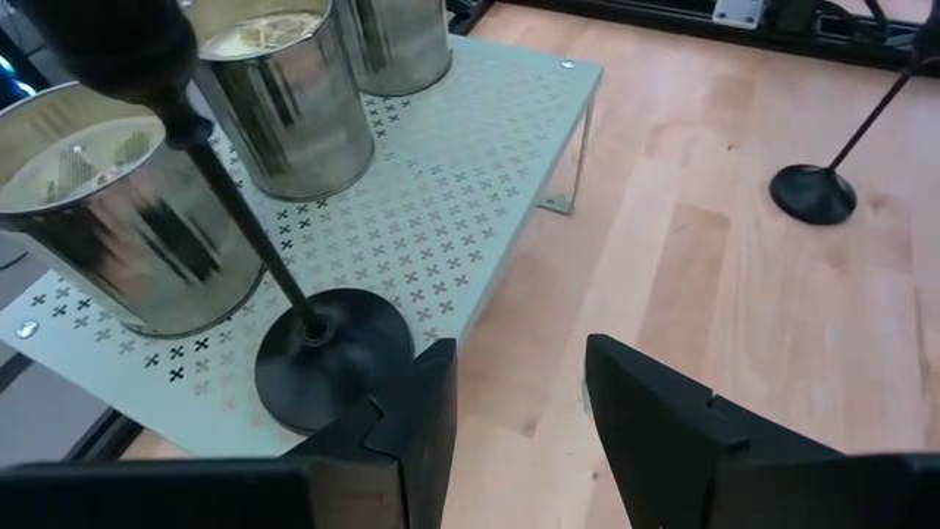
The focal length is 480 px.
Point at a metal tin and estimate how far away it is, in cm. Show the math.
Pixel: (282, 94)
Edge pixels: (215, 112), (349, 70)
Size in the image = √((349 - 215)² + (112 - 70)²) = 140 px
True size ≈ 6.7 cm
Distance from the camera = focal length × true size / size in the image = 480 × 6.7 / 140 = 23.0 cm
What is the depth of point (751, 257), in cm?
39.7
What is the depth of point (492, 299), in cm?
38.7
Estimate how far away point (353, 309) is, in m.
0.21
